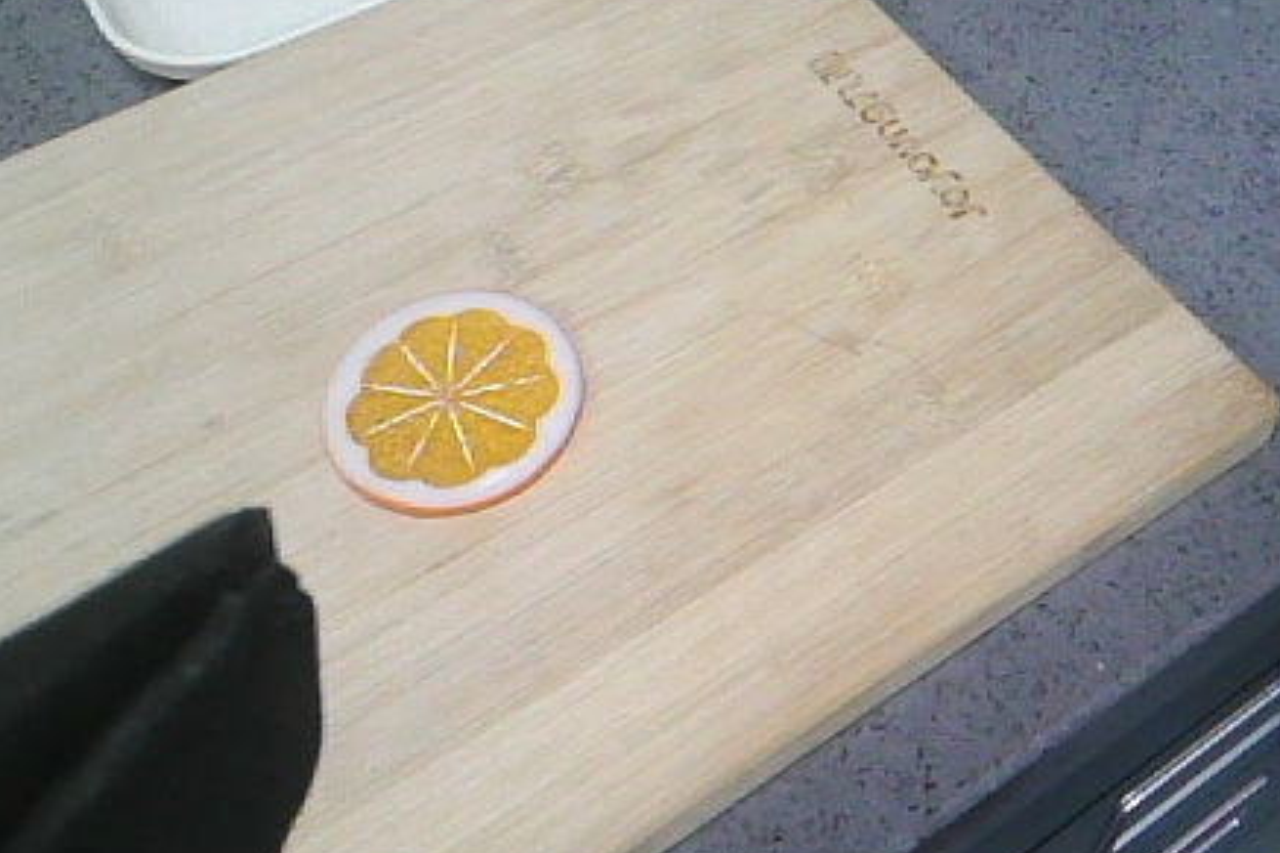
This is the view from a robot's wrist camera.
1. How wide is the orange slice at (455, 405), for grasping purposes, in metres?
About 0.057 metres.
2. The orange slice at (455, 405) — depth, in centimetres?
About 32.5 centimetres.
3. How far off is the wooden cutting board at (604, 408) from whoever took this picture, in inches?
About 13.0 inches.
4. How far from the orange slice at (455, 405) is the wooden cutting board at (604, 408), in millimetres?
About 33 millimetres.
